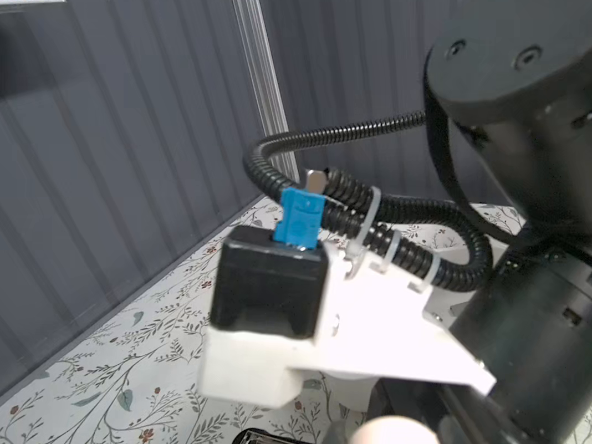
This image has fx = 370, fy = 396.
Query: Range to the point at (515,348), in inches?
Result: about 4.4in
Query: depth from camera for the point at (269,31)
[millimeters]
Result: about 781mm
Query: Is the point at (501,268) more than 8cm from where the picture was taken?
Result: yes
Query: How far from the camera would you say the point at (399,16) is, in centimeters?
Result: about 61.7cm
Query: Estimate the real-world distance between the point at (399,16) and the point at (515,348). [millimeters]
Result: about 633mm
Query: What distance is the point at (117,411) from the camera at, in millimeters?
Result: about 448mm
